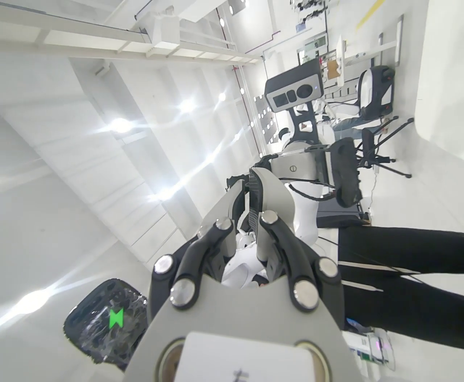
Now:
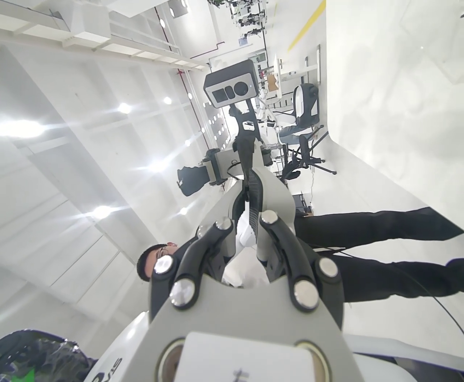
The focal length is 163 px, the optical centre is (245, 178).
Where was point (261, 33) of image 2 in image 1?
[322, 14]
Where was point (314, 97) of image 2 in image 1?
[388, 81]
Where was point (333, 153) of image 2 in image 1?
[409, 152]
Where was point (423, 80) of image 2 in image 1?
out of view
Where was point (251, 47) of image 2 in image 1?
[309, 32]
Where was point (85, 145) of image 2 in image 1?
[158, 138]
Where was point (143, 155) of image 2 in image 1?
[199, 148]
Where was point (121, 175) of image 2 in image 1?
[182, 164]
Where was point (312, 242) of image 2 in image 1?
[370, 257]
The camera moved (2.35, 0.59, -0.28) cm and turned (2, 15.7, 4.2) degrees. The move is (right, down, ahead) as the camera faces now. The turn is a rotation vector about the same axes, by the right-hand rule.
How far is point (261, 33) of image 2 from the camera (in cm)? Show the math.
In image 1: (322, 14)
Lens distortion: small
With the camera's turn undone = (322, 14) rotated by (-2, -15.7, -4.2) degrees = (261, 33)
Parallax in x = 261 − 261 = 0 px, too small to triangulate
Depth by eye ≈ 571.7 cm
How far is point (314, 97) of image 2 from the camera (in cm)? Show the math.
In image 1: (388, 81)
Lens distortion: small
With the camera's turn undone = (388, 81) rotated by (-2, -15.7, -4.2) degrees = (316, 96)
Parallax in x = 316 − 314 = 2 px, too small to triangulate
Depth by eye ≈ 259.7 cm
